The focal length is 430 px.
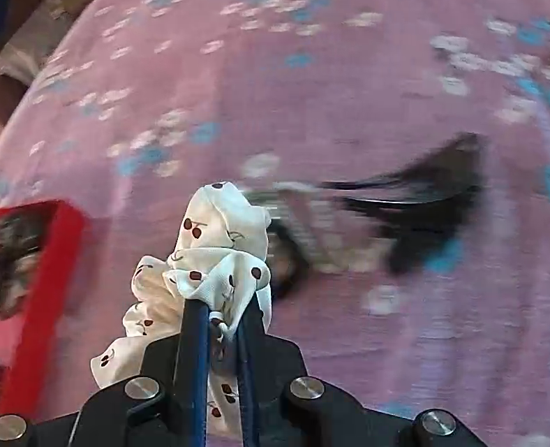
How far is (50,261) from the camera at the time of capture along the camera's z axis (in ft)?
1.014

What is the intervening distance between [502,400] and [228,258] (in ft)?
0.541

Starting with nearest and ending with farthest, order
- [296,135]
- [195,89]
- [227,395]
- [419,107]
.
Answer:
[227,395] < [419,107] < [296,135] < [195,89]

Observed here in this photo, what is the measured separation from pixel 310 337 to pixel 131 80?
37.0cm

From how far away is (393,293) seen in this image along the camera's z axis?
0.234m

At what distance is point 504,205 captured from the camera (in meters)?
0.231

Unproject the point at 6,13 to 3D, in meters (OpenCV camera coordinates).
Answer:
(-1.207, -0.957, 1.504)

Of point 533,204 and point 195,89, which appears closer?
point 533,204

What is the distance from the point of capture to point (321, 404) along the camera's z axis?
0.245 ft

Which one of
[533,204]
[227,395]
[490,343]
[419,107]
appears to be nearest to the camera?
[227,395]

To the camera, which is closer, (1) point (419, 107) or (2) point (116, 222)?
(1) point (419, 107)

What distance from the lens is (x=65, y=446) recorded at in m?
0.063

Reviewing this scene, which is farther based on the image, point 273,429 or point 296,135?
point 296,135

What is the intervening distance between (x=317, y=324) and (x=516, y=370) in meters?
0.117

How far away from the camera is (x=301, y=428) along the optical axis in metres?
0.073

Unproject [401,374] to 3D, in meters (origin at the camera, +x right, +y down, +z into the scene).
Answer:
(0.068, 0.079, 0.209)

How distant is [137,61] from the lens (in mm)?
479

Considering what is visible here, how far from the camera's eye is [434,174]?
0.812ft

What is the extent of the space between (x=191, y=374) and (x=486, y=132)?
25.3 centimetres

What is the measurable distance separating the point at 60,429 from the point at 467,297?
0.207 metres

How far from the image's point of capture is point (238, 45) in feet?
1.357

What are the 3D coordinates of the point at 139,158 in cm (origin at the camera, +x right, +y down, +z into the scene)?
(-12.4, -5.9, 37.5)

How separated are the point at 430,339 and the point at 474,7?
0.288m
